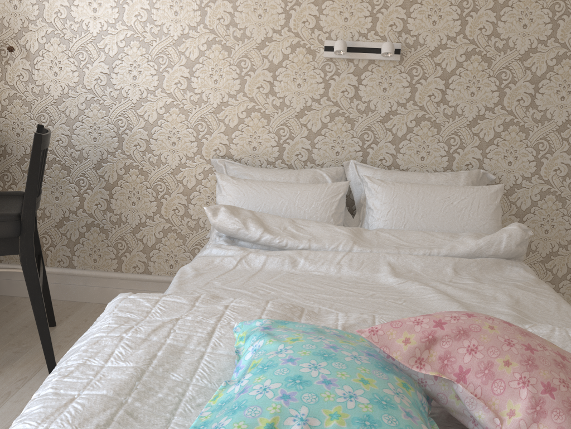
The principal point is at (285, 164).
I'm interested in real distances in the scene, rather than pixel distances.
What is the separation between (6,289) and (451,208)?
209cm

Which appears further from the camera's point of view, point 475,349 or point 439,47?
point 439,47

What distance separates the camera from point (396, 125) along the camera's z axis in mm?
2148

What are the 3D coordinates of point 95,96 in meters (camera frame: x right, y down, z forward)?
(-0.87, -0.31, 2.24)

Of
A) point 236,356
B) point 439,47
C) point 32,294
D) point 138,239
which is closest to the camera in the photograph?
point 236,356

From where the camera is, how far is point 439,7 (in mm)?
2072

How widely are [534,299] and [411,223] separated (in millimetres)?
531

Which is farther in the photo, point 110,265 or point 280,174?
point 110,265

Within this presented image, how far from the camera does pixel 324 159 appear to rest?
86.3 inches

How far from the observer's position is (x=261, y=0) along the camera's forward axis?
2127 millimetres

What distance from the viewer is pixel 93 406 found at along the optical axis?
764 millimetres

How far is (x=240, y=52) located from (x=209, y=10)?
22 cm

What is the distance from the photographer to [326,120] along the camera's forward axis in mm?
2170

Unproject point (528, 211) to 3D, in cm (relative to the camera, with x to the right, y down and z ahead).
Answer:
(106, 21, 215)

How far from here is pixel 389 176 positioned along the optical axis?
80.1 inches

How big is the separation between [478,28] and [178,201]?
59.6 inches

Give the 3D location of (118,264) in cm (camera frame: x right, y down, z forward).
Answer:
(-79, 47, 233)

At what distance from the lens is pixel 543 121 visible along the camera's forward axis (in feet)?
6.87

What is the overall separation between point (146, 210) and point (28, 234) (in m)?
0.67

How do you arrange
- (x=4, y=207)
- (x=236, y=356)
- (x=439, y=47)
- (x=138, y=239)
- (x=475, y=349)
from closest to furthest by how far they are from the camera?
(x=475, y=349) < (x=236, y=356) < (x=4, y=207) < (x=439, y=47) < (x=138, y=239)

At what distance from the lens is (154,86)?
7.26ft

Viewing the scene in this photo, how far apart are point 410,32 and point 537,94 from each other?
0.60 meters

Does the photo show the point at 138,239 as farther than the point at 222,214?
Yes
